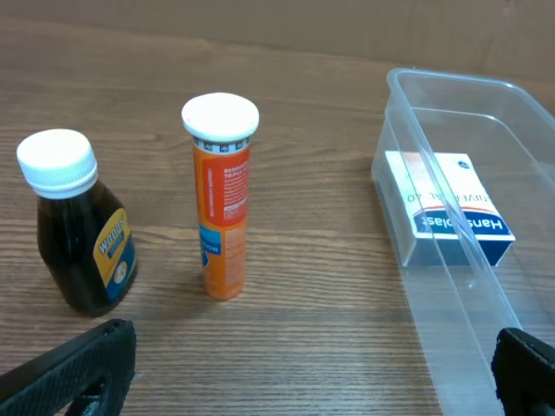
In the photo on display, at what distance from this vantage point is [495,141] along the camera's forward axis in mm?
349

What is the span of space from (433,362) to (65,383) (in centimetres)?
22.2

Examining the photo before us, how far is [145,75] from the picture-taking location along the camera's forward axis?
46.5 cm

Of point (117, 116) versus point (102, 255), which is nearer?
point (102, 255)

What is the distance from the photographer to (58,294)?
0.253m

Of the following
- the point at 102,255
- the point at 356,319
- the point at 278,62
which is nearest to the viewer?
the point at 102,255

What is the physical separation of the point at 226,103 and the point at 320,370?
0.538 ft

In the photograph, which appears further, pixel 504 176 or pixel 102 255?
pixel 504 176

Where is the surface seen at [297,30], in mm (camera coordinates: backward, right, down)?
(-557, 31, -264)

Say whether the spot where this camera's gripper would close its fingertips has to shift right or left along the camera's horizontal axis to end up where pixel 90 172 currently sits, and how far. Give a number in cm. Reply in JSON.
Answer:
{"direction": "left", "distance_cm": 9.8}

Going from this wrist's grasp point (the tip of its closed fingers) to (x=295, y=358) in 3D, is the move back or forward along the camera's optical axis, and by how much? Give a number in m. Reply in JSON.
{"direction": "forward", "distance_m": 0.137}

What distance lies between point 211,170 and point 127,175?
19.3 cm

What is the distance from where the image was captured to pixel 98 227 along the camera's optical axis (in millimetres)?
206

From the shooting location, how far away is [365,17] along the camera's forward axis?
0.543 meters

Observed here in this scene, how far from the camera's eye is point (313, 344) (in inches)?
9.38

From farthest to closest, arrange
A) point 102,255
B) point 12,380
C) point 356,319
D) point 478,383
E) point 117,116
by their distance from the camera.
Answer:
1. point 117,116
2. point 356,319
3. point 102,255
4. point 478,383
5. point 12,380

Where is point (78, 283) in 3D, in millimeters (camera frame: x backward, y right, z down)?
(-217, -109, 42)

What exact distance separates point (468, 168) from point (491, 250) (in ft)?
0.280

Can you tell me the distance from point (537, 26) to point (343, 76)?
32.9 cm

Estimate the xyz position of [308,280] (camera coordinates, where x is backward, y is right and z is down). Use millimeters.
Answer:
(-274, 23, 53)

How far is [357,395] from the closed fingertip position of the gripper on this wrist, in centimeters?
15.0

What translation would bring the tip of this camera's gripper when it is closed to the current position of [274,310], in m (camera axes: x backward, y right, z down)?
(-0.160, -0.010, 0.035)

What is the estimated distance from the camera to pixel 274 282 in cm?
27.0

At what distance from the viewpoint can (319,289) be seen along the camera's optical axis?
10.58 inches

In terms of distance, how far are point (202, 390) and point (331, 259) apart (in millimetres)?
128

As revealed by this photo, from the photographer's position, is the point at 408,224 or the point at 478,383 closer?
the point at 478,383

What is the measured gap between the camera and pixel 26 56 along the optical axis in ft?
1.548
